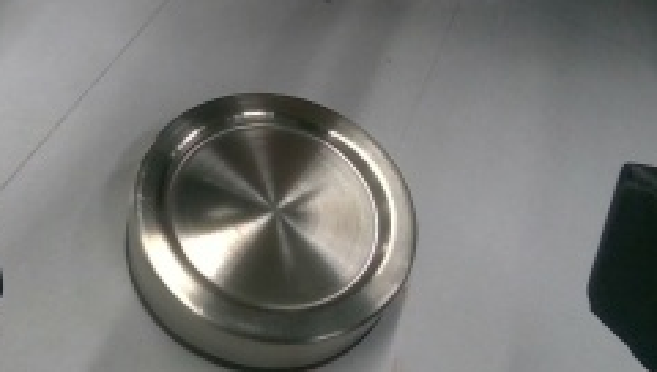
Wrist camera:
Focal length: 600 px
**In three-dimensional space, how far apart are point [477, 135] and point [562, 332]?
[A] 0.24 metres [B] 0.13 metres [C] 0.07 metres [D] 0.45 metres**
[C] 0.07 metres

**Depth estimate for point [562, 332], please.
[A] 0.03 metres [B] 0.10 metres [C] 0.17 metres [D] 0.06 metres**
[C] 0.17 metres

**Say the depth of point [521, 83].
[A] 0.22 metres [B] 0.11 metres**
[A] 0.22 metres

**How far does point [477, 135] lie from the point of view of this shot?
[A] 0.10 metres [B] 0.20 metres [C] 0.05 metres [D] 0.41 metres**
[B] 0.20 metres

**Which is closer: point [450, 94], point [283, 217]?
[A] point [283, 217] [B] point [450, 94]**
[A] point [283, 217]

**Depth-wise, point [214, 102] or point [600, 86]: which comes first?
[A] point [600, 86] [B] point [214, 102]**
[B] point [214, 102]

